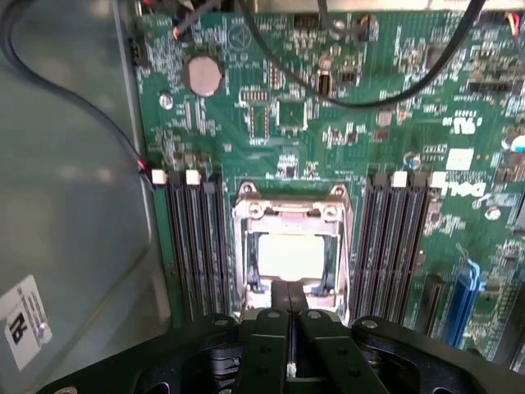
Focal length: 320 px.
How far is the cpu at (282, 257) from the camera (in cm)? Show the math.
Physical span ≈ 4.2 cm
Opposite edges: (258, 256), (323, 259)
Span in pixels = sqrt((323 - 258)^2 + (259 - 256)^2) = 65 px
Distance from the camera = focal length * physical span / span in pixels = 320 * 4.2 / 65 = 20.7 cm
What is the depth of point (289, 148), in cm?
19.1
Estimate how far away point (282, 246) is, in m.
0.21
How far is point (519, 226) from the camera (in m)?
0.20
